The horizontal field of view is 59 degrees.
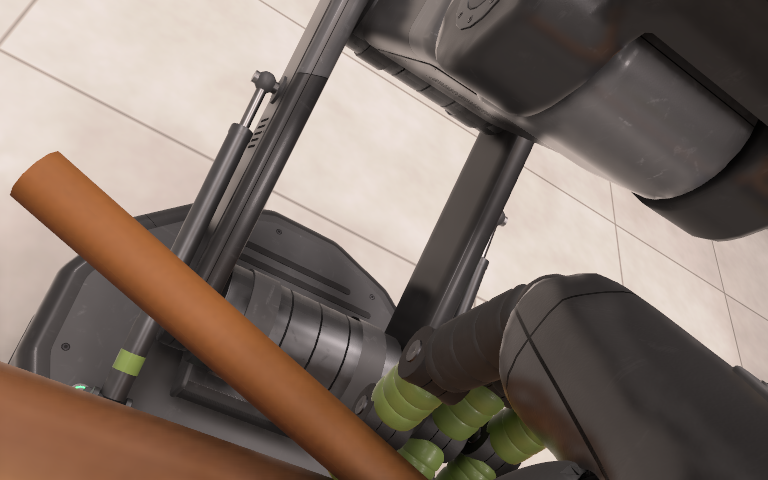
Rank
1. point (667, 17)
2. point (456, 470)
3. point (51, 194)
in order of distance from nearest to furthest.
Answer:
1. point (51, 194)
2. point (456, 470)
3. point (667, 17)

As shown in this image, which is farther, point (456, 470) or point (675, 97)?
point (675, 97)

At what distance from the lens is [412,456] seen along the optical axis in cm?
19.8

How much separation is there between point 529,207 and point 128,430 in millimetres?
1645

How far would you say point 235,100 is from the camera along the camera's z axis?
4.375ft

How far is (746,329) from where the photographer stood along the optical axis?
6.900ft

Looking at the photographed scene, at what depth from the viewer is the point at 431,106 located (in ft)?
5.62

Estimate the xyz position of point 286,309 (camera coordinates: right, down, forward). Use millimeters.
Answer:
(-103, 73, 714)

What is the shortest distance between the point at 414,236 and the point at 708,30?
110.8 cm

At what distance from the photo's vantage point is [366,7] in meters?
0.72

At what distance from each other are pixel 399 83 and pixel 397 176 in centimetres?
30.5

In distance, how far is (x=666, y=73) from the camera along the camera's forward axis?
0.38m

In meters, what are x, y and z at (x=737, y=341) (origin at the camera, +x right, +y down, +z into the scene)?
(1.064, 0.305, 2.032)

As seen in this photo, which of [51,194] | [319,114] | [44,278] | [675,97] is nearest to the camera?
[51,194]

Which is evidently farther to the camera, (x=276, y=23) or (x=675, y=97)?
(x=276, y=23)

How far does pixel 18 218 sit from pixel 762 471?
3.500ft

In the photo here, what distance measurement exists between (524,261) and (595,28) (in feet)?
4.25

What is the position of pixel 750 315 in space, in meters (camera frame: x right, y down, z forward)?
(1.176, 0.242, 2.166)

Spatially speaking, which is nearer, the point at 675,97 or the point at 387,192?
the point at 675,97

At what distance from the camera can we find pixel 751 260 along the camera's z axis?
93.69 inches

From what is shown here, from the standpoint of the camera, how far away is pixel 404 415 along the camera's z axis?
0.18 metres

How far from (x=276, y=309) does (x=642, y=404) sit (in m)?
0.63

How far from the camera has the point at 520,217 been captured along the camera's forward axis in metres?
1.70
